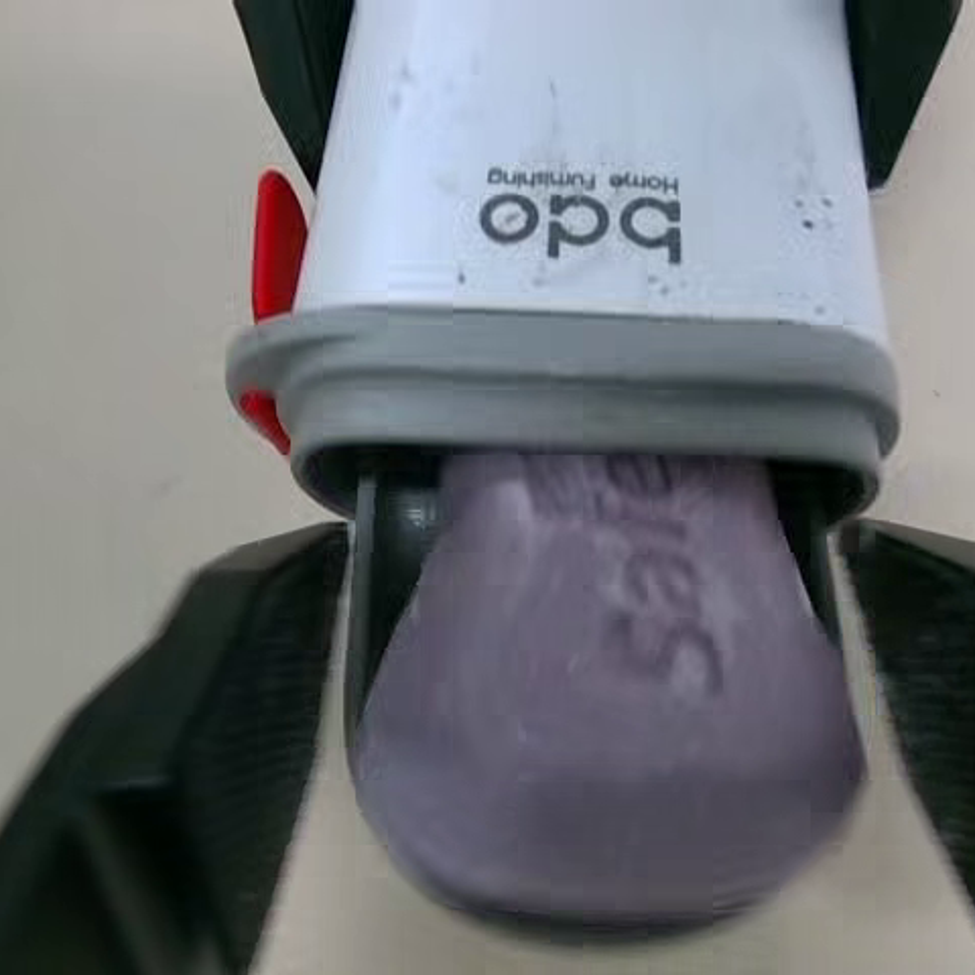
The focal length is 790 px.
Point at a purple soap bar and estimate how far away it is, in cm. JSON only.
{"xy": [610, 730], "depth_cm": 7.1}
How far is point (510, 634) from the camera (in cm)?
7.4
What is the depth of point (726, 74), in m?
0.089
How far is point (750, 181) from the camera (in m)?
0.086
